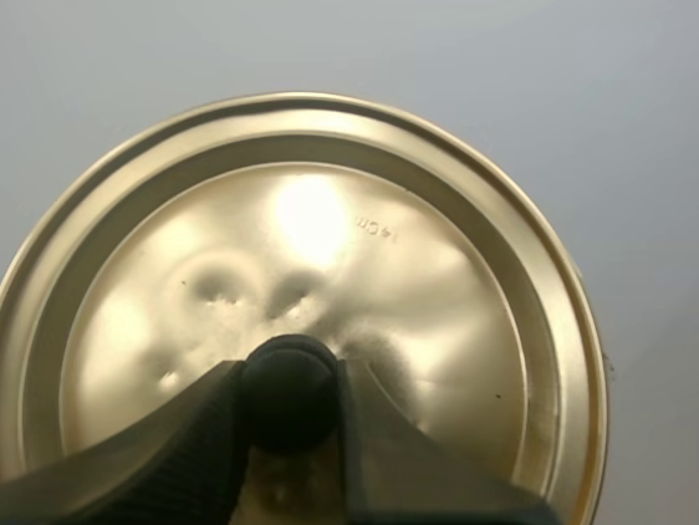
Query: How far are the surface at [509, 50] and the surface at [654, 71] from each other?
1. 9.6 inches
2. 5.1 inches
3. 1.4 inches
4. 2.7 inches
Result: 2
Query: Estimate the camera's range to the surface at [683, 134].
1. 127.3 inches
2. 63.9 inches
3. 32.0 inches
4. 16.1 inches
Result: 4
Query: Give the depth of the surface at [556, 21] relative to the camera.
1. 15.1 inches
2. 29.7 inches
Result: 1
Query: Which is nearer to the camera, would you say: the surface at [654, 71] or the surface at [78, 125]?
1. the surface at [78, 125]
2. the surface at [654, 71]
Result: 1
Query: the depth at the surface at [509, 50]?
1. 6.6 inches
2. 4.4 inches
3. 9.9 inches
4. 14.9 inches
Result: 4
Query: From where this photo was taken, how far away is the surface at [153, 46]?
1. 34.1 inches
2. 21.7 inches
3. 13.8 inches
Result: 3
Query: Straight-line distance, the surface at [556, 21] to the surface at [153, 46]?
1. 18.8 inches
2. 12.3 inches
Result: 2
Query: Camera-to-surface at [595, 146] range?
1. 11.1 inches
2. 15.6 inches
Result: 2
